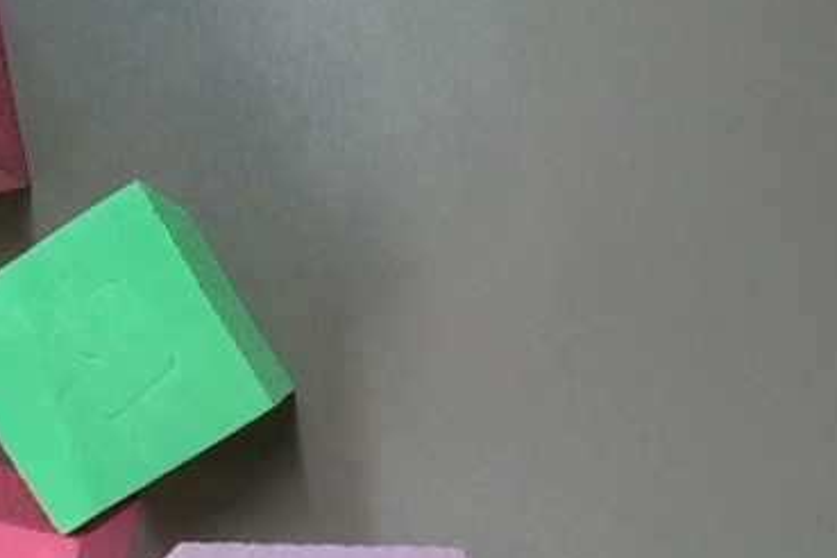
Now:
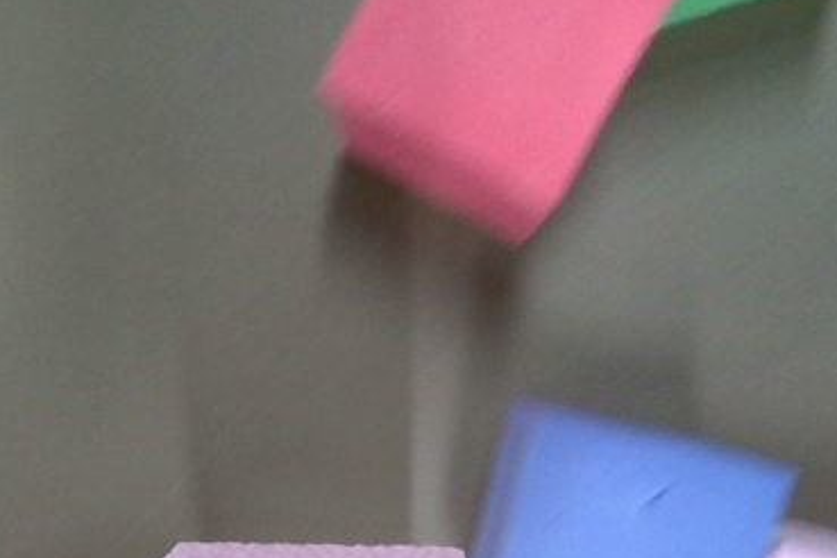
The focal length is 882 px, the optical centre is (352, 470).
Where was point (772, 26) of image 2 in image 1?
[252, 451]
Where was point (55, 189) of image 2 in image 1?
out of view
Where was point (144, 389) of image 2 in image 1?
out of view
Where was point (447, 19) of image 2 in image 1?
out of view
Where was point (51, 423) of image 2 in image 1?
out of view
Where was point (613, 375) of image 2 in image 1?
out of view
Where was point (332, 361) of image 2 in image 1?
out of view
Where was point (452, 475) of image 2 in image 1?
out of view
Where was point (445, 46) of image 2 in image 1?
out of view
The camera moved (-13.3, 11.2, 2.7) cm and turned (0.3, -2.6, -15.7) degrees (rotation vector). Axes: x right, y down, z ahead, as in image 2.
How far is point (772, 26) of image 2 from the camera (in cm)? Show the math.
Same point in image 1: (252, 451)
Lens distortion: small
Without the rotation = (252, 451) rotated by (-0.3, 2.6, 15.7) degrees = (300, 435)
Parallax in x = 300 - 772 = -472 px
Pixels from centre = 300 - 352 = -52 px
Depth = (focal length * move right - pixels from centre * move ahead) / parallax = (882 * (-13.3) - (-52) * 2.7) / (-472) = (-11730.6 - (-140.4)) / (-472) = -11590.2 / (-472) = 24.6 cm
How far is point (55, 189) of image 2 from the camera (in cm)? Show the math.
Same point in image 1: out of view, so can't triangulate
Estimated depth ~ 26.4 cm
